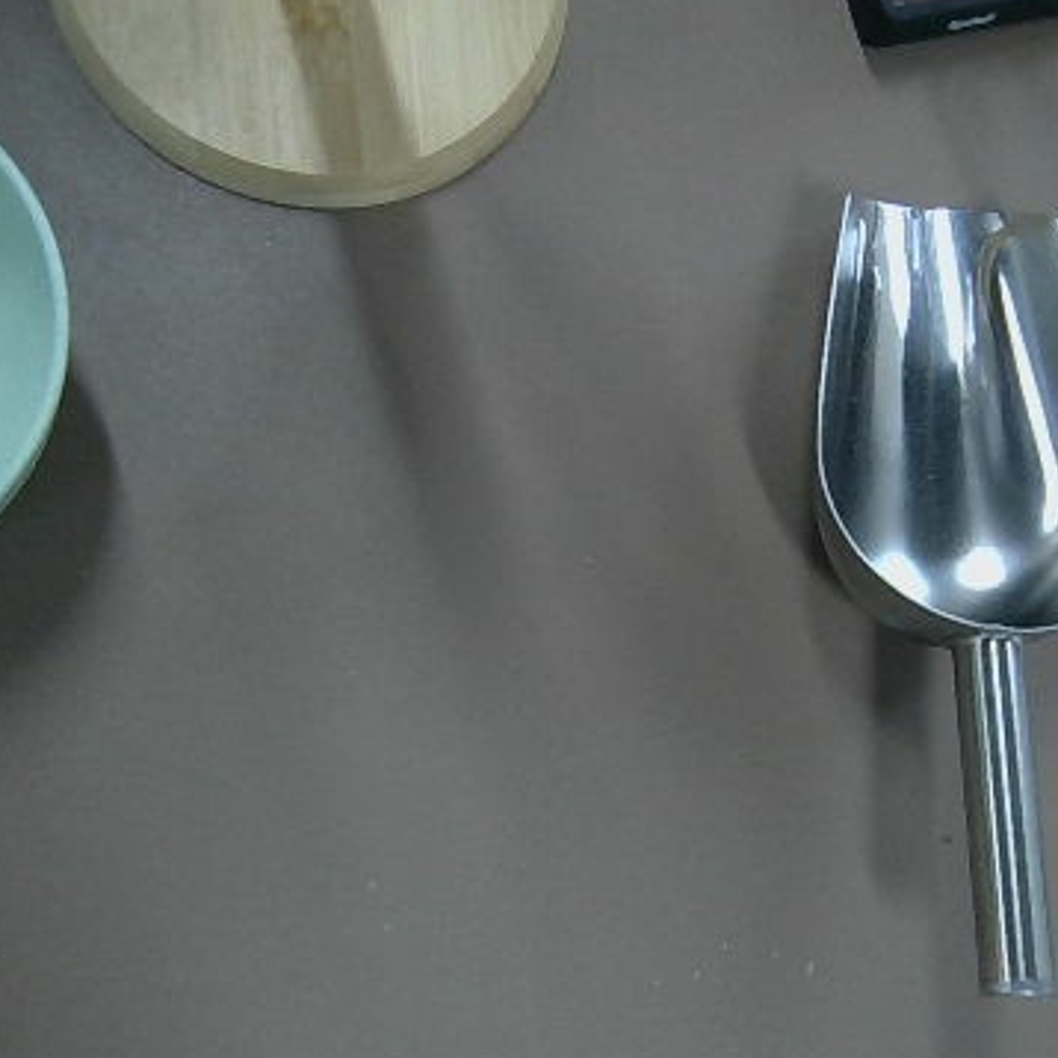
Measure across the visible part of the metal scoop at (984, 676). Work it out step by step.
True size ≈ 22.7 cm
Opposite edges: (984, 214), (984, 985)
Size in pixels = 985 - 214 = 771 px
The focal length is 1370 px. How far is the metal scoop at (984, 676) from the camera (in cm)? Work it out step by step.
Depth = focal length · true size / size in pixels = 1370 · 22.7 / 771 = 40.3 cm
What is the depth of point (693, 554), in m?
0.400
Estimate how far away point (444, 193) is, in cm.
40.0
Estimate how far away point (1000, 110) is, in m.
0.436
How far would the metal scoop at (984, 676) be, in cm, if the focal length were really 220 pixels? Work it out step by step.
Depth = focal length · true size / size in pixels = 220 · 22.7 / 771 = 6.5 cm
